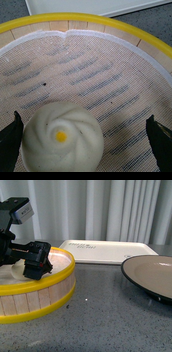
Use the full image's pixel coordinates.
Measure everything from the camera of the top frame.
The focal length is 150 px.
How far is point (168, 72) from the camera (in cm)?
12.1
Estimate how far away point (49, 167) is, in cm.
8.3
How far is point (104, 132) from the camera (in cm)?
12.2
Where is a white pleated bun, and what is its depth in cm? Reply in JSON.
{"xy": [61, 139], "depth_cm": 8.6}
